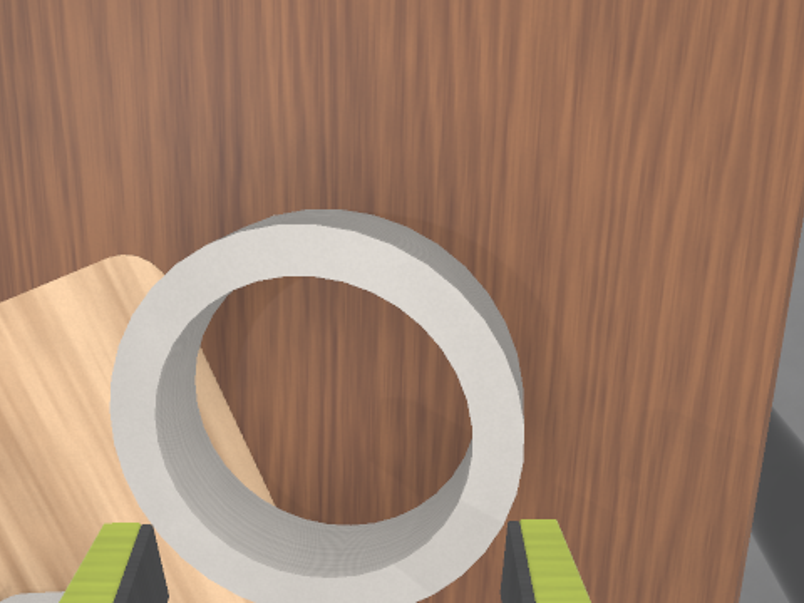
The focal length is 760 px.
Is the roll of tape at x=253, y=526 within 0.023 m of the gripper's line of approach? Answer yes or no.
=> no
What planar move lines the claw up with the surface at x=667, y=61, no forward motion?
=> 0.072 m right and 0.069 m up
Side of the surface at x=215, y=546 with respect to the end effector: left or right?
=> left
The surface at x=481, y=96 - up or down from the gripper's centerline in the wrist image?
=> up
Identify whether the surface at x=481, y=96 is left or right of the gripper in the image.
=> right
